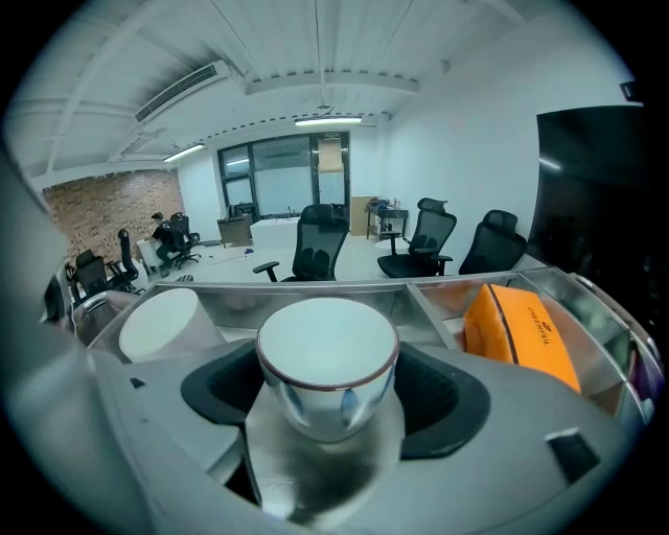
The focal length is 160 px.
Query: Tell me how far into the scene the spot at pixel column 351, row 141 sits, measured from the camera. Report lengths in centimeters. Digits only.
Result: 292.6
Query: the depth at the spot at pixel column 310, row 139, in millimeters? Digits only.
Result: 3038
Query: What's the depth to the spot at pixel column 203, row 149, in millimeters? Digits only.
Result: 2620
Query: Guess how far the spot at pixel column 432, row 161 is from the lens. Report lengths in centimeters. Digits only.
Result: 159.3
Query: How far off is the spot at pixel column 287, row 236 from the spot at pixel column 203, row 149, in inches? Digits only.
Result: 122.6
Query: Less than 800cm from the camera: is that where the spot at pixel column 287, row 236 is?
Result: yes
